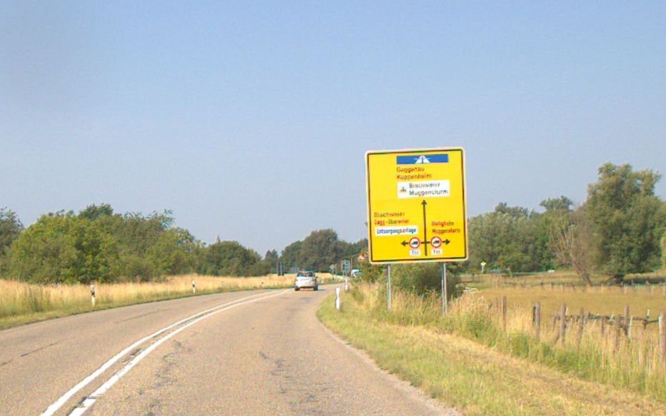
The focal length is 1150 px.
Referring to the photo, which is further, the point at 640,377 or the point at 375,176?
the point at 375,176

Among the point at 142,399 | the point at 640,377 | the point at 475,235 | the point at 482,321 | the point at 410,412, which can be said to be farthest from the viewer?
the point at 475,235

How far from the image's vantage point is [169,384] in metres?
15.2

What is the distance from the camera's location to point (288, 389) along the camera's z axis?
14.7 meters

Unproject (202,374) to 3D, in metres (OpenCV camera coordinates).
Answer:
(-1.90, 2.31, 16.57)

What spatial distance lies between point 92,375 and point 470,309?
17.9m

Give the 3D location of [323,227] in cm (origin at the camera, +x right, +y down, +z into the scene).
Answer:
(-32, 59, 3715)

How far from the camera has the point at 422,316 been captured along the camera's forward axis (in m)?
34.6

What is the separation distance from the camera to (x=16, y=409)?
12.3 meters

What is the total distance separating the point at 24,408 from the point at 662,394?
10.2m

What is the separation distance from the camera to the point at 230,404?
12.8m

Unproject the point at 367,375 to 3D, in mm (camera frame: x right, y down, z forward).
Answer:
(488, 2277, 16420)

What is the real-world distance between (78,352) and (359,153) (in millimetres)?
17479

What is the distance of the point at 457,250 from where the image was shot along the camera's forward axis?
36942mm

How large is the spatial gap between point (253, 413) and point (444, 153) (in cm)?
2563

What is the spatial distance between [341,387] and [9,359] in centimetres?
695

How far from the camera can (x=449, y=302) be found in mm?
39875

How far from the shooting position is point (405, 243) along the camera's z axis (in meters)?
36.9

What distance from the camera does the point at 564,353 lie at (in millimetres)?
23164

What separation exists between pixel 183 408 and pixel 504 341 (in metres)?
17.9

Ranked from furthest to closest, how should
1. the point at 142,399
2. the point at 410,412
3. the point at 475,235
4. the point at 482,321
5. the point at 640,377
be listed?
the point at 475,235 > the point at 482,321 > the point at 640,377 > the point at 142,399 > the point at 410,412

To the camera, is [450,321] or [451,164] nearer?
[450,321]

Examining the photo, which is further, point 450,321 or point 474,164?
point 474,164
